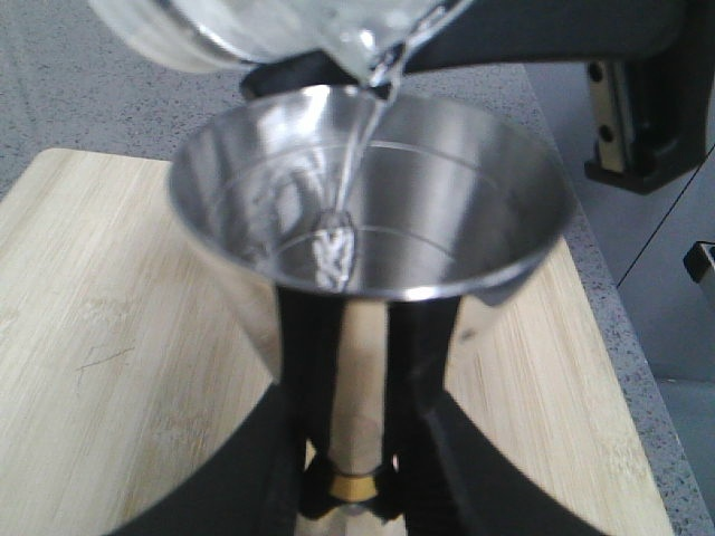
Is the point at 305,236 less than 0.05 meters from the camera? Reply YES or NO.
NO
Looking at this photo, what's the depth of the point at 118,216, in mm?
260
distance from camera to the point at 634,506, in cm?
19.2
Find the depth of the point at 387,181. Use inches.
3.7
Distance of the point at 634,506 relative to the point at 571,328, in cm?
7.7
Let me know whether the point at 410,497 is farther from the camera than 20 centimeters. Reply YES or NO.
NO
